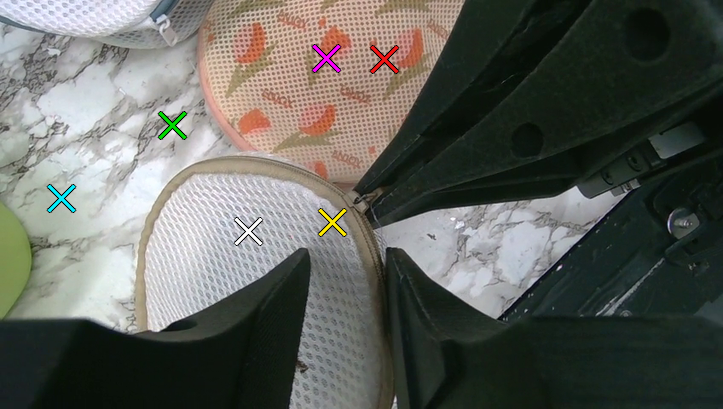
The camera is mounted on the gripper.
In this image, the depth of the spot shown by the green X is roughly 290 millimeters.
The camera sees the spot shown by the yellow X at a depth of 139 millimeters.
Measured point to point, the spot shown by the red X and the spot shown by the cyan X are 267 millimeters apart.
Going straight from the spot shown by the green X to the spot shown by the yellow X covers 218 millimeters.
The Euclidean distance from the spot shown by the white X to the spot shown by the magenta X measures 150 millimeters.
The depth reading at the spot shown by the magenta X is 250 millimeters.
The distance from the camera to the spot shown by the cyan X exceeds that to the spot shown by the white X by 131 millimeters.
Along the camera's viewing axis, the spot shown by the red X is 255 millimeters out.
